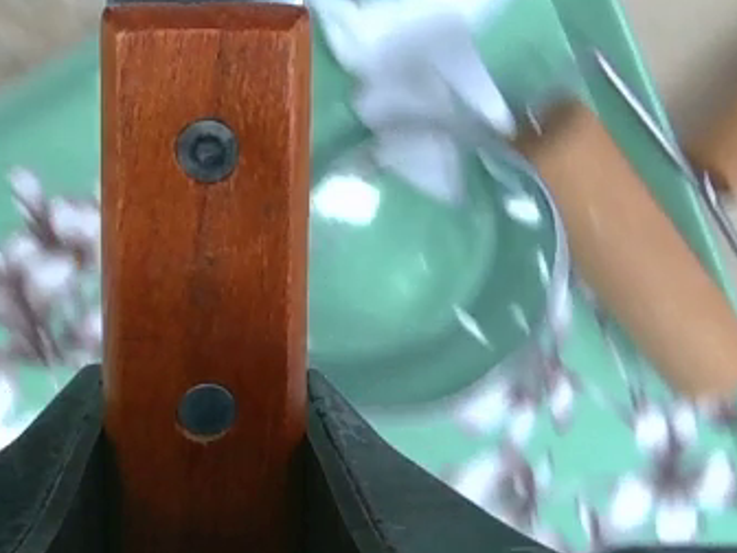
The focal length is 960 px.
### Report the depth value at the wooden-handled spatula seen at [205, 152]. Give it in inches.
The wooden-handled spatula seen at [205, 152] is at a depth of 3.9in.

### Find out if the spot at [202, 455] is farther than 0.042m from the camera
yep

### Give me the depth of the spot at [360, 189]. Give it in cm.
The depth of the spot at [360, 189] is 28.9cm.

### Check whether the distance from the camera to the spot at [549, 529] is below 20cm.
nope

